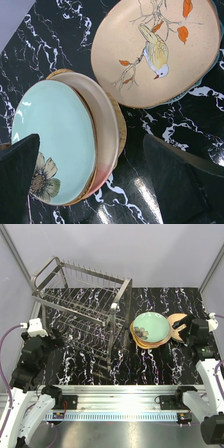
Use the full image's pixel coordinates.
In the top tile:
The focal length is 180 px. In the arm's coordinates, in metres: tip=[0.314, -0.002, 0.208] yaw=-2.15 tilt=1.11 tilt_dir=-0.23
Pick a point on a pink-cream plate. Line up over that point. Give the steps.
Pink-cream plate: pixel (107, 122)
Going straight down, the gripper lands at: (157, 138)
Gap right in the picture ≈ -0.042 m
Gap up in the picture ≈ 0.023 m
Picture right, in the arm's axes = (cos(yaw), sin(yaw)) = (cos(-2.15), sin(-2.15)) = (-0.547, -0.837)
Picture up, in the arm's axes = (-sin(yaw), cos(yaw)) = (0.837, -0.547)
Move = gap right × picture right + gap up × picture up = -0.042 × (-0.547, -0.837) + 0.023 × (0.837, -0.547) = (0.042, 0.023) m
New position = tip + move = (0.314, -0.002) + (0.042, 0.023) = (0.356, 0.021) m
Distance to move = √(0.042² + 0.023²) = 0.048 m
Lined up before moving (within 0.02 m)? 0.048 ≥ 0.02, so no
